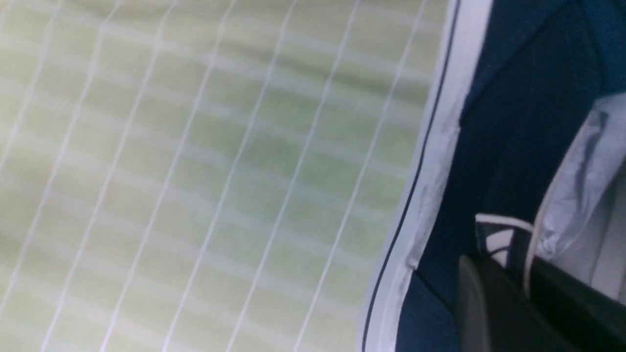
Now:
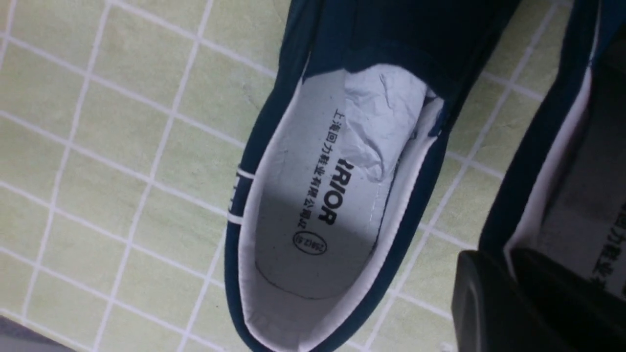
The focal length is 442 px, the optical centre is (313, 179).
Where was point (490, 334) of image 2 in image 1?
on the gripper
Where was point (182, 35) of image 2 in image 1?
[165, 190]
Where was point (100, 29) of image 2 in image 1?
[117, 187]
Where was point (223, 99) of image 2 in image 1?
[186, 226]
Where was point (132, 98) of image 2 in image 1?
[131, 227]
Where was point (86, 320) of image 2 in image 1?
out of view
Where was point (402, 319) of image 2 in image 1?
out of view
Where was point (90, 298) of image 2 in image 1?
out of view
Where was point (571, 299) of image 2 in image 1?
on the gripper
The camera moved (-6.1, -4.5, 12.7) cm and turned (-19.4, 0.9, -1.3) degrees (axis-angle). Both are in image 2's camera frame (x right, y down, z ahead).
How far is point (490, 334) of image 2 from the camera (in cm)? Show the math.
In image 1: it moves with the camera, so can't triangulate
Depth by eye ~ 7.6 cm
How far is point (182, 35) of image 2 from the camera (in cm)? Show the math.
In image 1: (165, 190)
Lens distortion: small
Without the rotation = (165, 190) rotated by (19.4, -0.9, 1.3) degrees = (151, 31)
Disparity in x = 151 - 182 = -31 px
Pixels from centre = 151 - 313 = -162 px
Depth = (focal length * move right - pixels from centre * move ahead) / disparity = (442 * (-6.1) - (-162) * 12.7) / (-31) = (-2696.2 - (-2057.4)) / (-31) = -638.8 / (-31) = 20.6 cm
